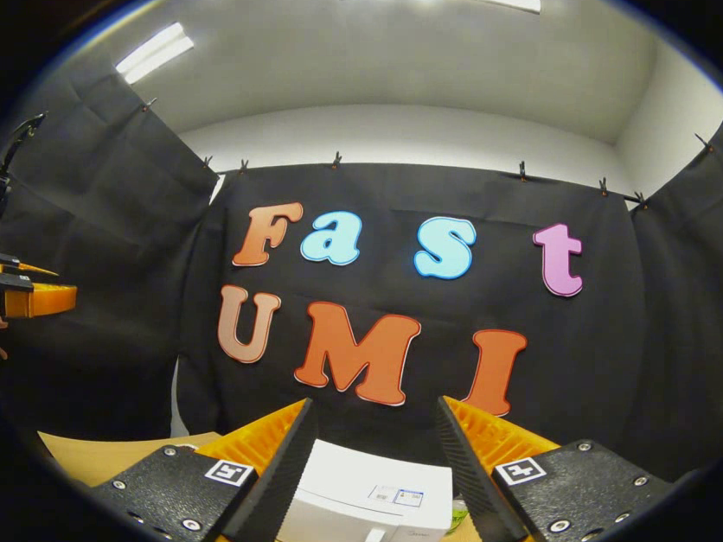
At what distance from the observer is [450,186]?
908mm

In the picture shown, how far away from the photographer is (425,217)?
88.0cm

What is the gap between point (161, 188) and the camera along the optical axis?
1.02 meters

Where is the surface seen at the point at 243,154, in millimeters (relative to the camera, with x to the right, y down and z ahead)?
(-1088, -1210, 2139)

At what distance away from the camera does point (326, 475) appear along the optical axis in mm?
468

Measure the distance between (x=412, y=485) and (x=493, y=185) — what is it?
1053 mm

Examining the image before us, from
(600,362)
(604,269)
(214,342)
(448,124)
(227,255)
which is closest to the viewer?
(600,362)

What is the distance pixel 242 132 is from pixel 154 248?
6.411ft

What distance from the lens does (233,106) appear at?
222.1 cm

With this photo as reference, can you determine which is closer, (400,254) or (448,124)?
(400,254)

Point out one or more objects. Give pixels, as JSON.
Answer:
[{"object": "green bottle", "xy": [458, 515]}, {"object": "white microwave oven", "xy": [367, 513]}, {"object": "wooden table", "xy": [97, 454]}]

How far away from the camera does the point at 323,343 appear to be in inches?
31.77

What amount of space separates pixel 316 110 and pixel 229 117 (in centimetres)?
117.1

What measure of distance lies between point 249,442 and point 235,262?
1.06 meters

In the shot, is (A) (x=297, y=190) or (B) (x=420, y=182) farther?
(A) (x=297, y=190)

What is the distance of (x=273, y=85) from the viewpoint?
75.25 inches

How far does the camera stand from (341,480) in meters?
0.44

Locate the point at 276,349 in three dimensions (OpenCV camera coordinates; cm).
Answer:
(-28.7, 29.5, 85.1)
